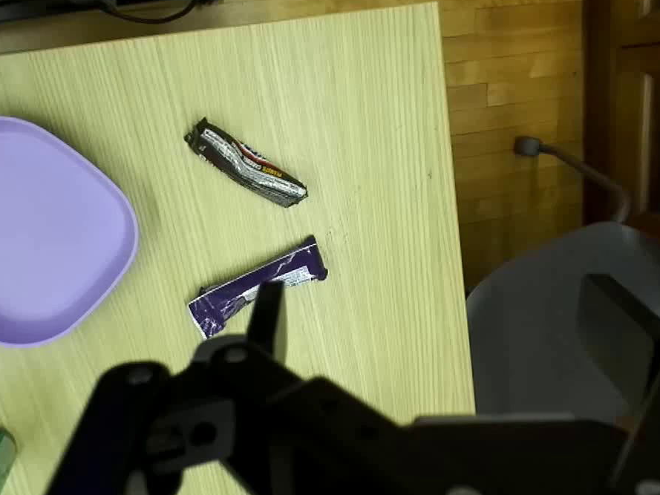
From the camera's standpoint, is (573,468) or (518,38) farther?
(518,38)

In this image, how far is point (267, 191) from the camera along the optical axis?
52.2cm

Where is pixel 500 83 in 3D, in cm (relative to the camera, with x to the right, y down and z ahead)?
(44.4, -42.7, 140.2)

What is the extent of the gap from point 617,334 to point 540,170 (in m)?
1.464

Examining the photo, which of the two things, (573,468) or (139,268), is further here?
(139,268)

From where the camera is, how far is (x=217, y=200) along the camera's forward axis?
21.19 inches

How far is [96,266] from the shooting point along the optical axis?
52.2cm

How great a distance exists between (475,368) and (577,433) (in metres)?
0.869

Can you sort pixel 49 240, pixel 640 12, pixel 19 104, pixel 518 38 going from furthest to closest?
pixel 518 38
pixel 640 12
pixel 49 240
pixel 19 104

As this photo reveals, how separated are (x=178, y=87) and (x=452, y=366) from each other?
0.442 meters

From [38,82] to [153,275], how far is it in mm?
202

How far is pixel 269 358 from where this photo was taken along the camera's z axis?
0.113 metres

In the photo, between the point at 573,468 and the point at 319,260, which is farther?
the point at 319,260

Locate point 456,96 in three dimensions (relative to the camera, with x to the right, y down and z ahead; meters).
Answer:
(0.325, -0.388, 1.380)

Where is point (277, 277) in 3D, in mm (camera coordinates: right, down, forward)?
(-54, 30, 550)

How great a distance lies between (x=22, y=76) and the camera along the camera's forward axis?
1.537 feet

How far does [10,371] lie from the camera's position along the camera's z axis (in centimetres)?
52.7

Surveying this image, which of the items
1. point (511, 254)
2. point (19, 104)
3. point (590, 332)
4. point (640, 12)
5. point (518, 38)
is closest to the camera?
point (590, 332)

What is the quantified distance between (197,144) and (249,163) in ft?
0.171

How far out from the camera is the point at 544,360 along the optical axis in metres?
0.929

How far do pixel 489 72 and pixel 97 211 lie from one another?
1158 millimetres

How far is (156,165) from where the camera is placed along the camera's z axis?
515 millimetres

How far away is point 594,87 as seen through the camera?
1.437 meters
